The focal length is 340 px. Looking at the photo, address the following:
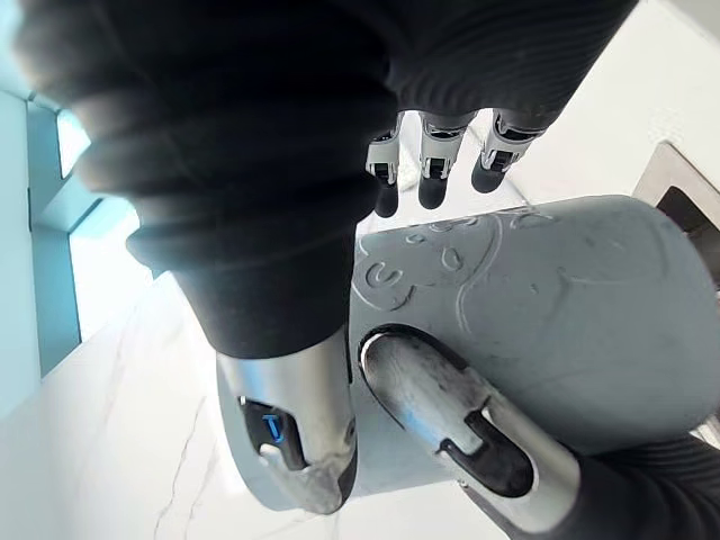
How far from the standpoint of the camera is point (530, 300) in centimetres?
9.6

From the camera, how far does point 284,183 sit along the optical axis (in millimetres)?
51

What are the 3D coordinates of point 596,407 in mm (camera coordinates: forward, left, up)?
(87, -63, -32)

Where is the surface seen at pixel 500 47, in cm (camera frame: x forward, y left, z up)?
(6.4, -2.8, 4.4)

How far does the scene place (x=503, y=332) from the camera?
3.72 inches

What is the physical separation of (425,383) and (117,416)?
0.82 metres

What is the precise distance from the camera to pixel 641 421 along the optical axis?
0.09 meters

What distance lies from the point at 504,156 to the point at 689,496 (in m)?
0.12

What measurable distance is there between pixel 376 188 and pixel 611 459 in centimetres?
9.1

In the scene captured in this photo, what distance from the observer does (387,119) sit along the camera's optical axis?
60 mm

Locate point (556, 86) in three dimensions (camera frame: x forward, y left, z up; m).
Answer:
(0.076, -0.046, 0.044)

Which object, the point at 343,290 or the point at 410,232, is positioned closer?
the point at 343,290

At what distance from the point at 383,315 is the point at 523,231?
0.167 feet

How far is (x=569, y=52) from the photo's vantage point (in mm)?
66

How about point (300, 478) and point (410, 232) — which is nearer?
point (300, 478)

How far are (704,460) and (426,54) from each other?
0.12 metres

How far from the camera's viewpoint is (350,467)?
7.8 centimetres

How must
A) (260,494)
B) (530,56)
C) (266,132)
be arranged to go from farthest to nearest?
(260,494) > (530,56) > (266,132)

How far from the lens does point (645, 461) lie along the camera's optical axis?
8.4cm

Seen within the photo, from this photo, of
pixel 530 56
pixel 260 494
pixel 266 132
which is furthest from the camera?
pixel 260 494

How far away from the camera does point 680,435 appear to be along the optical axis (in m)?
0.09

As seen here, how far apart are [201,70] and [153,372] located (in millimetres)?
745

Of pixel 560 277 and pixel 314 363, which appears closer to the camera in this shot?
pixel 314 363
